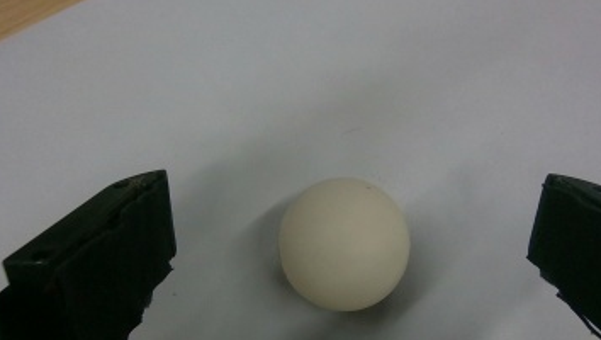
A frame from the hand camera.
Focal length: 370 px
I'm wondering how far the spot at (77, 7) is from the spot at (369, 293). [inches]
about 7.7 in
What depth does the camera see the cream ball at, in inches?
about 3.8 in
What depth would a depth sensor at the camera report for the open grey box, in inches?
not in the image
